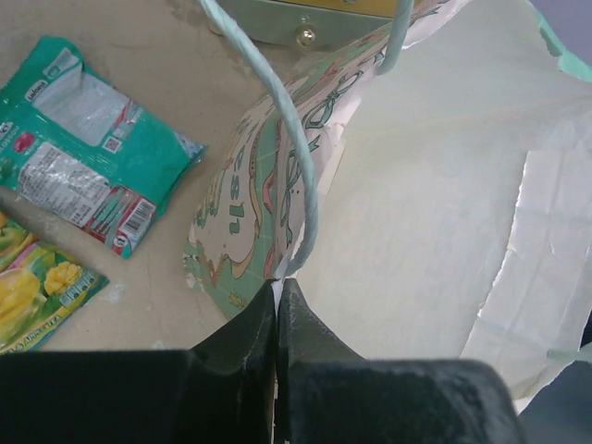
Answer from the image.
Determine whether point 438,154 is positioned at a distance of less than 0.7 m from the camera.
Yes
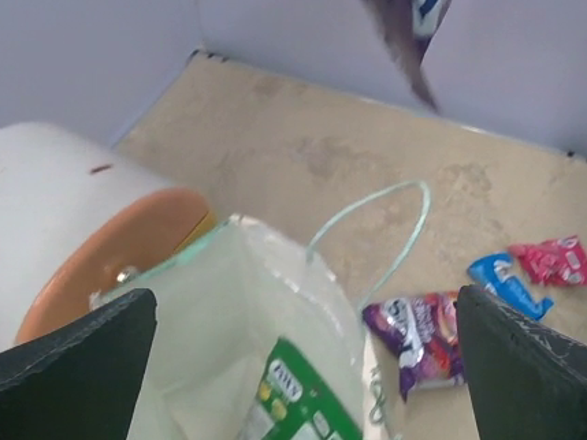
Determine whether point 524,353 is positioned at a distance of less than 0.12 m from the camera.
Yes
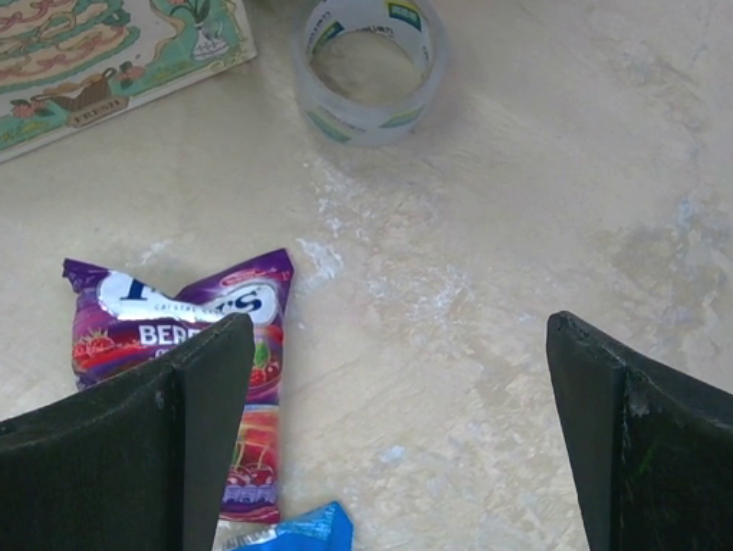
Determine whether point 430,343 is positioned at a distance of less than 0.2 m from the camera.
No
